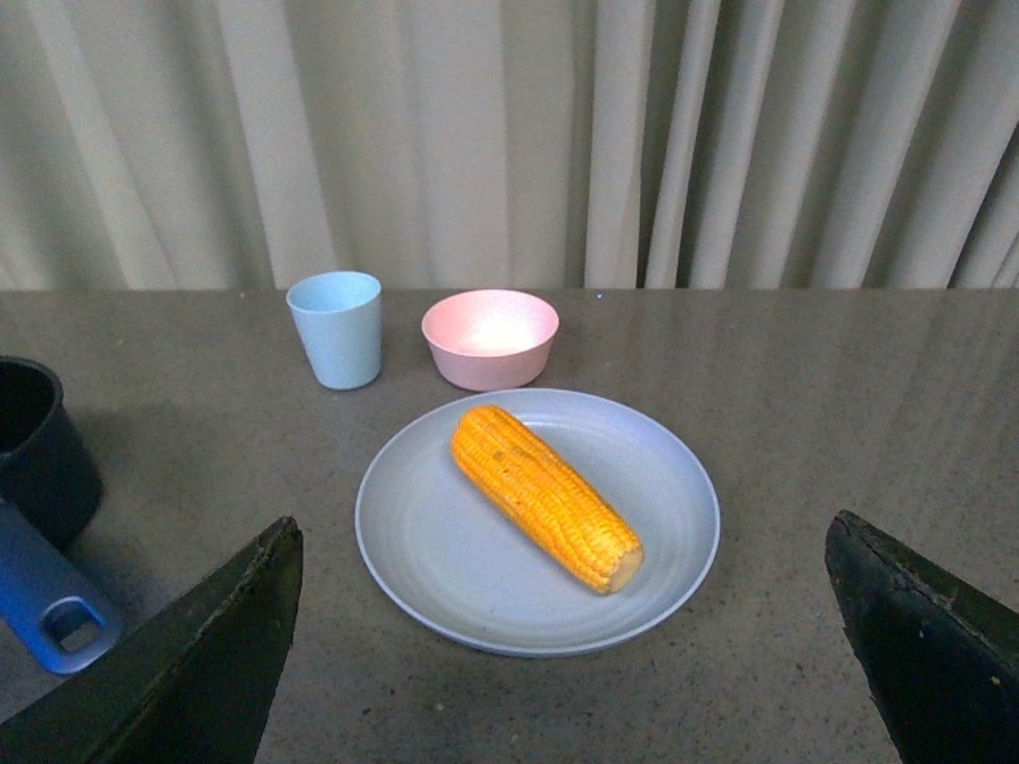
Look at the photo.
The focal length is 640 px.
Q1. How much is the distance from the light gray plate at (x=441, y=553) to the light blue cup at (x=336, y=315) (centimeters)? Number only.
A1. 21.2

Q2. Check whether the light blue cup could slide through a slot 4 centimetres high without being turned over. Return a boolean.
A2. False

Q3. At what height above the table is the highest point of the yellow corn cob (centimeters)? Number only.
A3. 5.2

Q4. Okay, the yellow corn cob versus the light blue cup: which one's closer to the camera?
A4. yellow corn cob

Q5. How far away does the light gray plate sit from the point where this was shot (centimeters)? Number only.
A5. 38.6

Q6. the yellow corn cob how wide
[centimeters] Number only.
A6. 4.7

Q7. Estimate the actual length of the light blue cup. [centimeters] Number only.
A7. 10.2

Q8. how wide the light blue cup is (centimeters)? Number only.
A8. 6.6

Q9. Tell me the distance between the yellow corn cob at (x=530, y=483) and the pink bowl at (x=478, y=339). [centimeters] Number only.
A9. 25.1

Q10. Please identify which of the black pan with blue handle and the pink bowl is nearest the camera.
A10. black pan with blue handle

